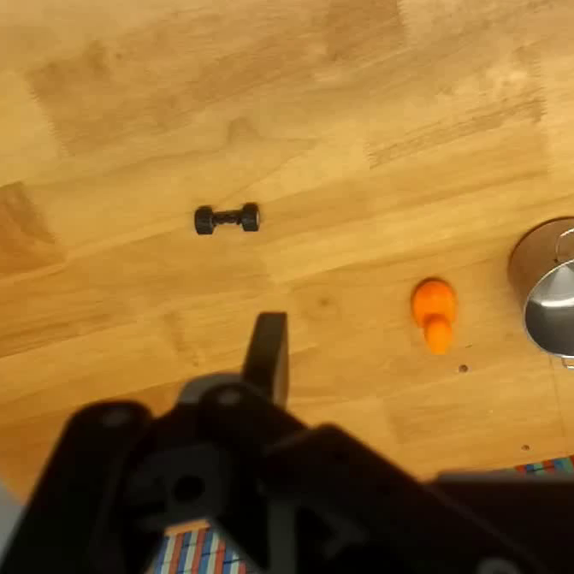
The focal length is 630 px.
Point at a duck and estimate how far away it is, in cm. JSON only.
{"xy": [433, 308], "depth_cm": 52.1}
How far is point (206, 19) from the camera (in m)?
0.427
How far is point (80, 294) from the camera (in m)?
0.552
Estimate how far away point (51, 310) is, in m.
0.563
